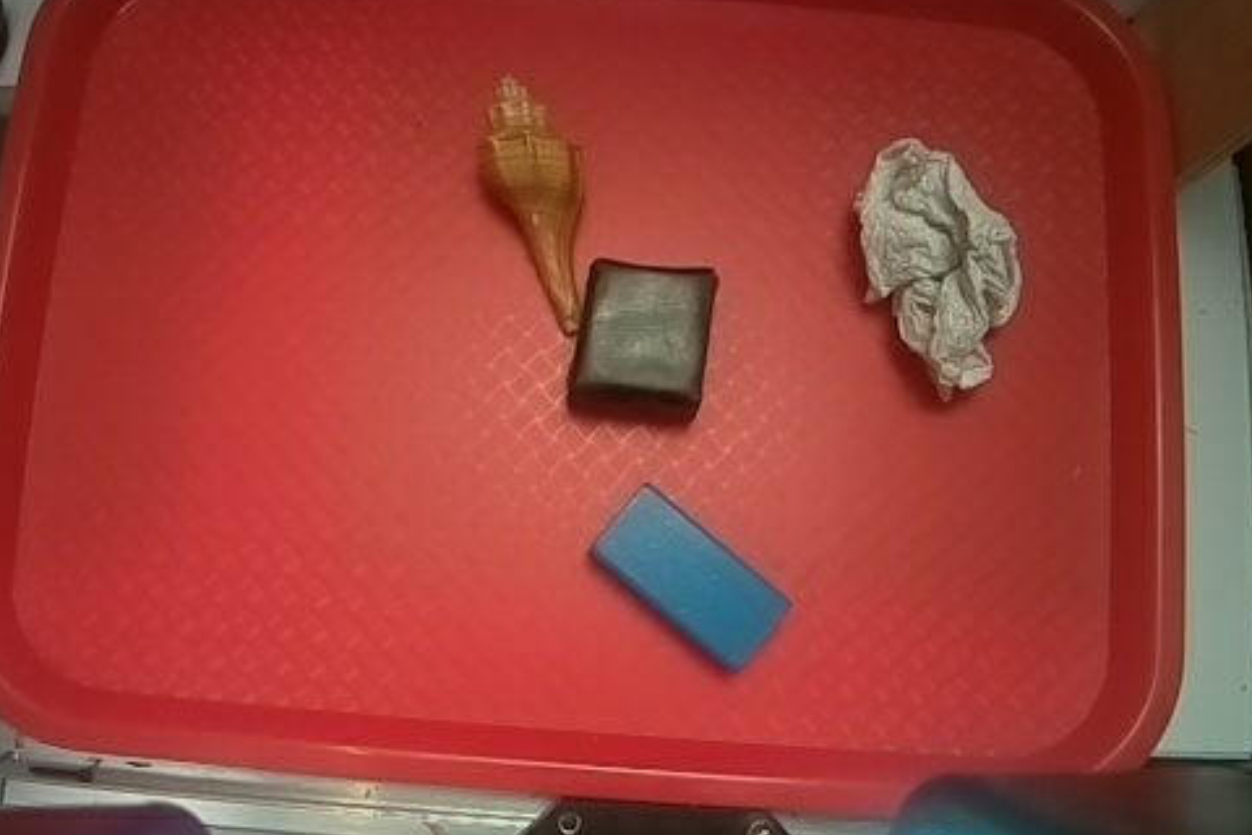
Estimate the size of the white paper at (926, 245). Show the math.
Actual span ≈ 6.5 cm
Edges: (871, 171), (990, 330)
Span in the image = √((990 − 871)² + (330 − 171)²) = 199 px
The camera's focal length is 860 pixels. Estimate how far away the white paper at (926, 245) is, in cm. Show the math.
Depth = focal length × actual span ÷ span in the image = 860 × 6.5 ÷ 199 = 28.1 cm
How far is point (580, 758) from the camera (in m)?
0.271
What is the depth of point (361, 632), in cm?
28.8
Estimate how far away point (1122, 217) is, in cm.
29.1
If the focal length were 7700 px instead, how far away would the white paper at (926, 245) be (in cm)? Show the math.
Depth = focal length × actual span ÷ span in the image = 7700 × 6.5 ÷ 199 = 251.5 cm
